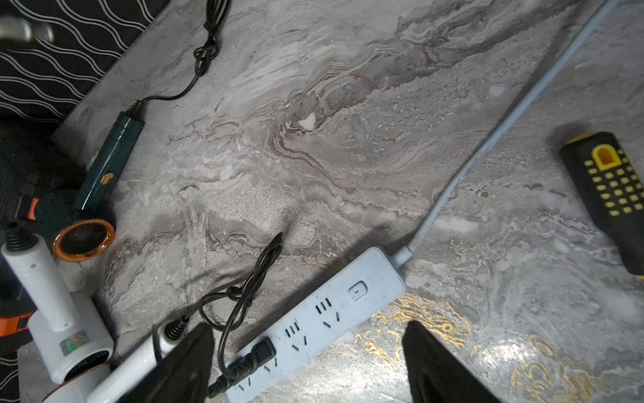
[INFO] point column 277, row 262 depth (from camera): 28.3 cm
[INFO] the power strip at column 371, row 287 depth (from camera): 21.6 cm
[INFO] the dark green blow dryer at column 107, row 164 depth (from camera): 37.0 cm
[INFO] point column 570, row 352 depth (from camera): 18.8 cm
